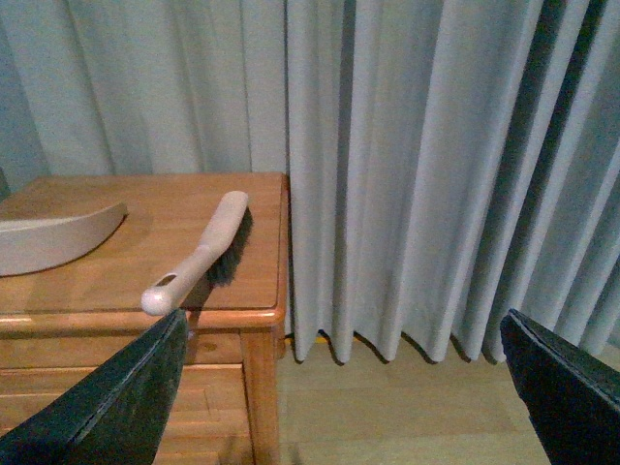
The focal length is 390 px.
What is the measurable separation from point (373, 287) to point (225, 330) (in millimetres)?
589

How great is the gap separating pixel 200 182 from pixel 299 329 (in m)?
0.453

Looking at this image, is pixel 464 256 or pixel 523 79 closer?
pixel 523 79

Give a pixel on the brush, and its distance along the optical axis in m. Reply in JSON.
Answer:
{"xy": [199, 254], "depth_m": 0.388}

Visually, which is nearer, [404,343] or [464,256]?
[464,256]

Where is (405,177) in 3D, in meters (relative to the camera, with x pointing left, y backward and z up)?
(-0.192, -0.779, 0.120)

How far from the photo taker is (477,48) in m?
0.658

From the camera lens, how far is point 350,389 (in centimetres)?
100.1

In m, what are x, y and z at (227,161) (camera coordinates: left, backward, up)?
(0.170, -0.788, 0.155)

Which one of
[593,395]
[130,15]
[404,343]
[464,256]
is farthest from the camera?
[404,343]

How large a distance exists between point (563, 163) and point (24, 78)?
99.0 centimetres

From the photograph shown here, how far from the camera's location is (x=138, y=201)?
669mm

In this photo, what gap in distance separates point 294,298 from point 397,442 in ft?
1.313

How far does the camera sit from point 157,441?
86 mm

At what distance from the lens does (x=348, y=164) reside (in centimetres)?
74.4

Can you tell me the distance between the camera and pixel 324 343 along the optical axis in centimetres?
113.8

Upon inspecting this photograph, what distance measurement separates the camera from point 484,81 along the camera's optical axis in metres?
0.681

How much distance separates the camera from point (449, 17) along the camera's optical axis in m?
0.602
